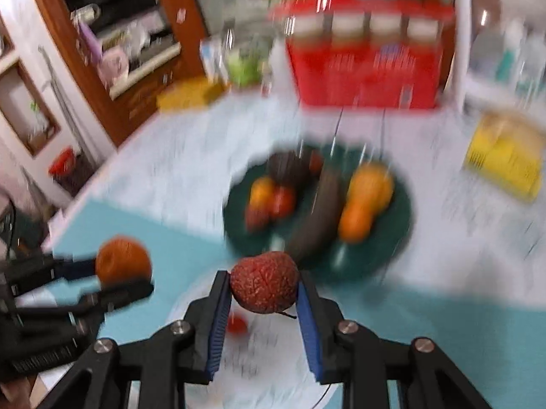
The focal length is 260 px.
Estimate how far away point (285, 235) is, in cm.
31.4
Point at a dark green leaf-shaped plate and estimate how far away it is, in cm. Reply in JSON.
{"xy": [342, 262], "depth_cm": 26.8}
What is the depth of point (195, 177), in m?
0.44
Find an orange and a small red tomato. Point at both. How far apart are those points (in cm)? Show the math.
Orange: pixel (357, 219), depth ≈ 26.6 cm
Small red tomato: pixel (283, 200), depth ≈ 31.8 cm
Offset across the image ≈ 7.9 cm
Depth offset = 31.8 − 26.6 = 5.2 cm
Total distance = √(offset across the image² + depth offset²) = √(7.9² + 5.2²) = 9.5 cm
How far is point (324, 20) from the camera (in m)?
0.34
